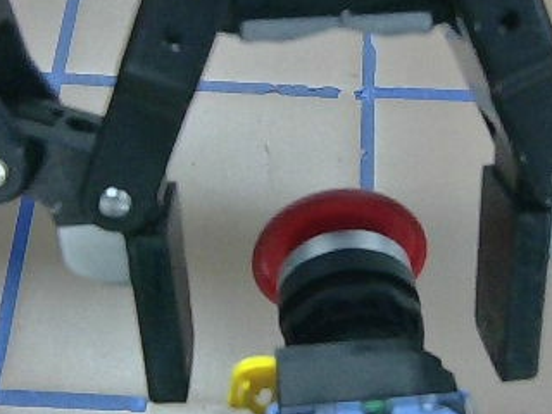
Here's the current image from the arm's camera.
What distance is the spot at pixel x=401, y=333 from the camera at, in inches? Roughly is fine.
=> 6
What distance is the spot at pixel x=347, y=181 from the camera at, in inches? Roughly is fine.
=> 23
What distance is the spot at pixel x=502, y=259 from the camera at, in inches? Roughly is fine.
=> 6
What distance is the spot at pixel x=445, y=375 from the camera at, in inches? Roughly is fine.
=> 6
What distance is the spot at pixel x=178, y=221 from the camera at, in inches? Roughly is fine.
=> 6
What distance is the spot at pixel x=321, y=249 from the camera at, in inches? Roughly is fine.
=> 7
